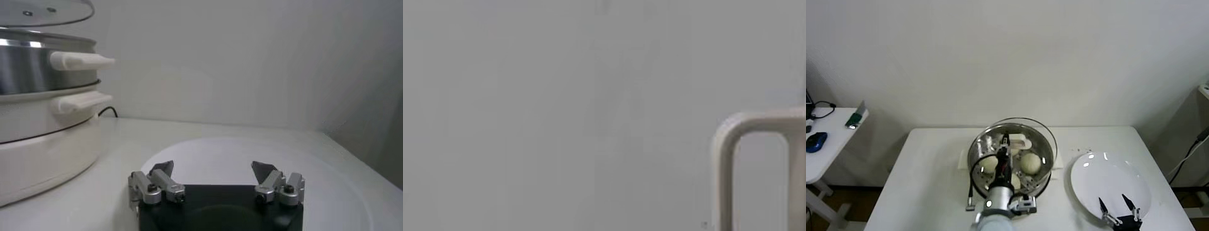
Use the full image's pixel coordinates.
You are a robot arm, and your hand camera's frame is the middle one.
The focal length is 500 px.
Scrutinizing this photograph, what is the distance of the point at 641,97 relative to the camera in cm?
54.3

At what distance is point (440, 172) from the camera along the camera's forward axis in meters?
0.594

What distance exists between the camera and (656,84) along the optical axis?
0.539 m

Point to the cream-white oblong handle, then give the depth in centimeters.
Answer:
[756, 171], 51.6 centimeters

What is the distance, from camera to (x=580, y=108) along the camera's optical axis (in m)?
0.558

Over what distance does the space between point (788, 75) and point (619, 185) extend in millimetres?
218

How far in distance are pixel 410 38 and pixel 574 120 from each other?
203 millimetres

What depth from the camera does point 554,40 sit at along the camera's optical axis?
56.3cm

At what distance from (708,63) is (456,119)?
0.928ft

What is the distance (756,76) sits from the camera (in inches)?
20.26

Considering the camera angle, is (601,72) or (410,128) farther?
(410,128)

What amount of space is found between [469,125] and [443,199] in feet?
0.292

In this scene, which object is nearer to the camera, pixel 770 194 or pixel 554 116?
pixel 770 194

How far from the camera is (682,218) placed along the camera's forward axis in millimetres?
536

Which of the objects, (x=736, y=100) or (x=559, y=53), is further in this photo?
(x=559, y=53)

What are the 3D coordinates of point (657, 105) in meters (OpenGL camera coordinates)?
(0.059, 0.011, -0.539)

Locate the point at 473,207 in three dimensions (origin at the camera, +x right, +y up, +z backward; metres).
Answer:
(-0.142, -0.103, -0.588)

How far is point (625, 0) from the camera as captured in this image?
1.786ft
